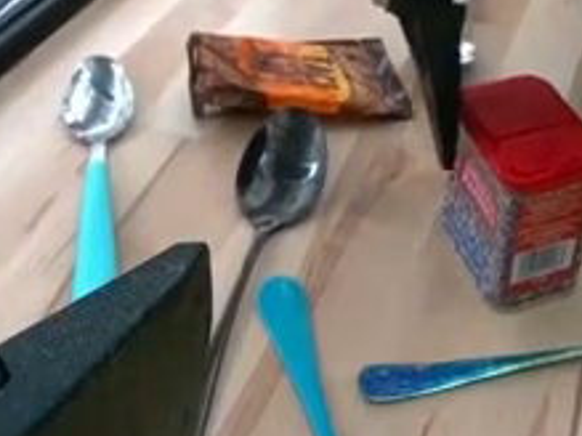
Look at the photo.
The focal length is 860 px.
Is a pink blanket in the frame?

No.

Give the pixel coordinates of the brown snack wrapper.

(298, 73)

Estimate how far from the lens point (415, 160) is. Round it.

Approximately 46 cm.

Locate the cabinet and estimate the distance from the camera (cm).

There isn't a cabinet in this view.

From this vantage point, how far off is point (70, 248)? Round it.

Approximately 42 cm.

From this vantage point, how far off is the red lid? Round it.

Approximately 33 cm.

